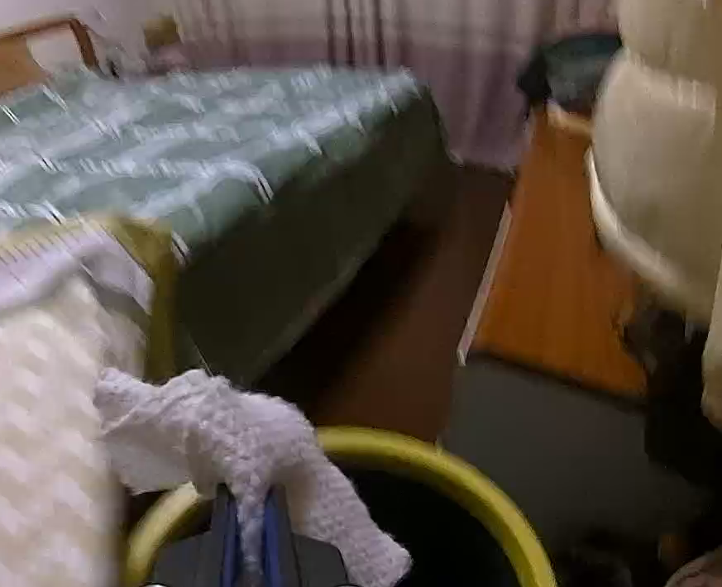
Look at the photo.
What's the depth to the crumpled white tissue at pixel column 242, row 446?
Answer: Approx. 11.5 cm
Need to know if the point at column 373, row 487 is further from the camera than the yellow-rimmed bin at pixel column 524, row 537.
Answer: Yes
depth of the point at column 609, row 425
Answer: Approx. 55.4 cm
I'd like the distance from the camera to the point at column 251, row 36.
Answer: Approx. 293.2 cm
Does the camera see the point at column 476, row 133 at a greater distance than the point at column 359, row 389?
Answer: Yes
